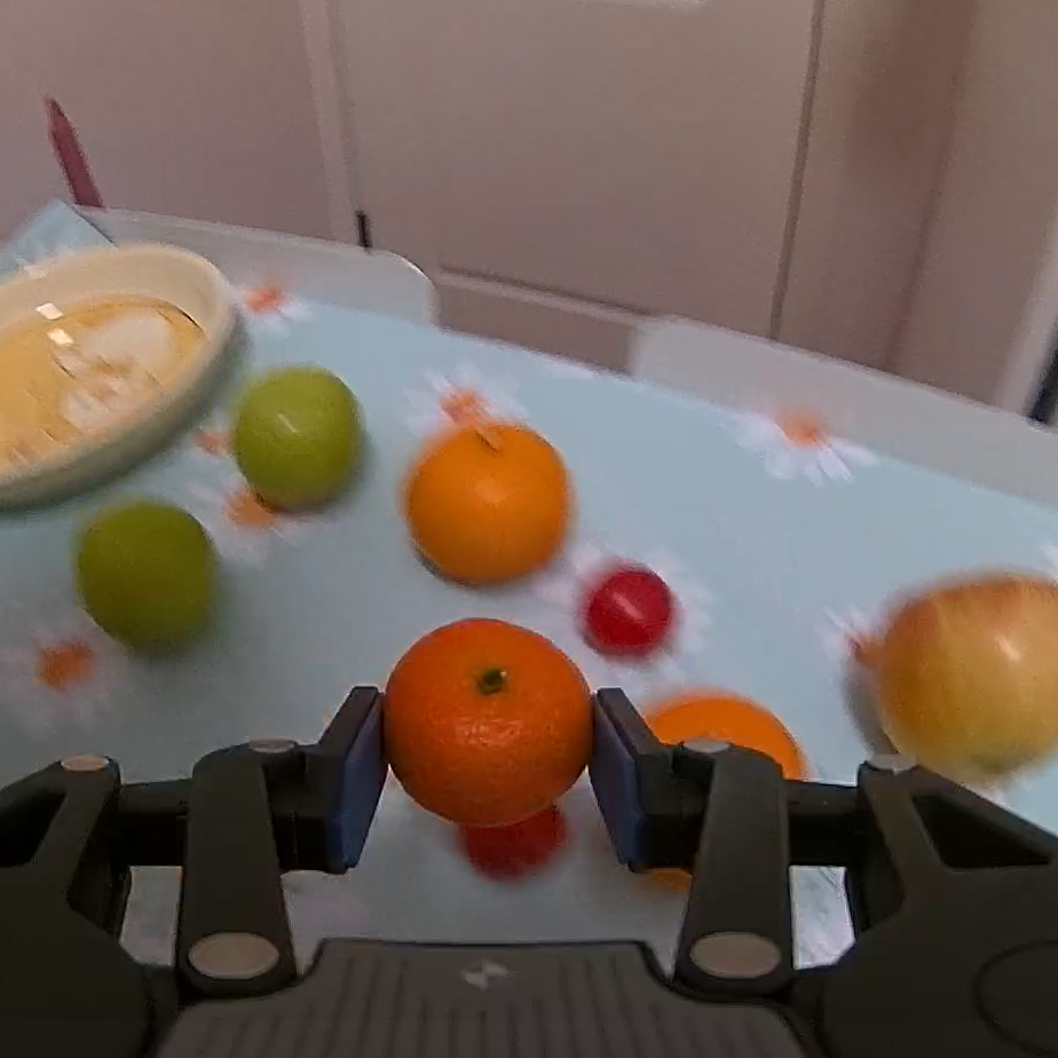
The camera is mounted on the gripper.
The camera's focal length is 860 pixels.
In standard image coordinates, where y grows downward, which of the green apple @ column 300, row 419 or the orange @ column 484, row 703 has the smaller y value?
The green apple
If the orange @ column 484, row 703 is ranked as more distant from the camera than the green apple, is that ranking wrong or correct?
Wrong
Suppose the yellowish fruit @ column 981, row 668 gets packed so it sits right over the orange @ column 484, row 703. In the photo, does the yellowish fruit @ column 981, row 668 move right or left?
Left
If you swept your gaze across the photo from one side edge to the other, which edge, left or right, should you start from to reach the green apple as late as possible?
Right
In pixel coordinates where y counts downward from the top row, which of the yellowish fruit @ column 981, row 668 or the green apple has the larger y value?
The yellowish fruit
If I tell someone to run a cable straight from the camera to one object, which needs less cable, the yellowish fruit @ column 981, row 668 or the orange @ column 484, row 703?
The orange
